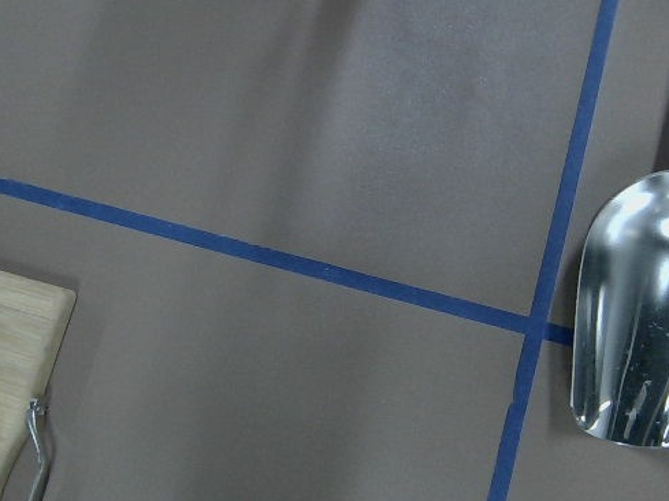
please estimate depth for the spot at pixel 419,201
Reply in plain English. The camera is separated from the spot at pixel 419,201 by 373 mm.
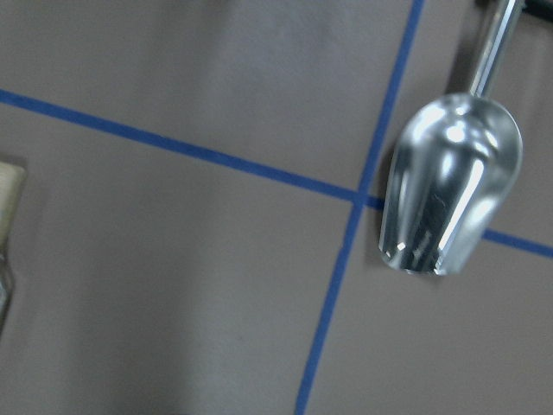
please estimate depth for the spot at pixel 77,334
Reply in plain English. The camera is separated from the spot at pixel 77,334 by 311 mm.
